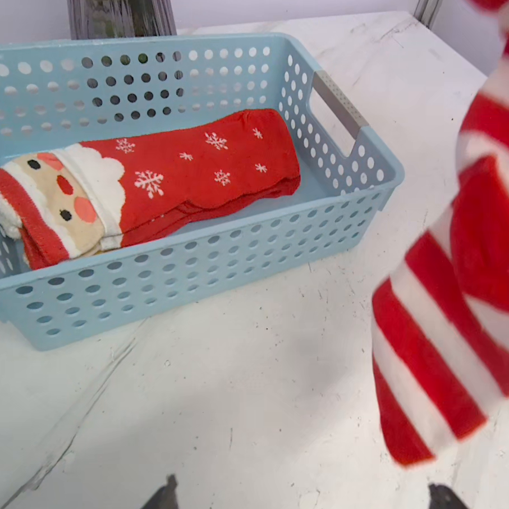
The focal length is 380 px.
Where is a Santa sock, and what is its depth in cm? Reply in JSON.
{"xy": [110, 193], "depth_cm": 28.3}
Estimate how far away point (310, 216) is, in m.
0.28
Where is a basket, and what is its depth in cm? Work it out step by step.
Location: (5, 102)
Edge pixels: (152, 38), (175, 305)
Size in pixels = sqrt((175 - 152)^2 + (305 - 38)^2) = 268 px
Real size: about 22.3 cm
Distance = focal length * real size / size in pixels = 380 * 22.3 / 268 = 31.6 cm
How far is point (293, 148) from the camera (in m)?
0.37
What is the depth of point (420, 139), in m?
0.49
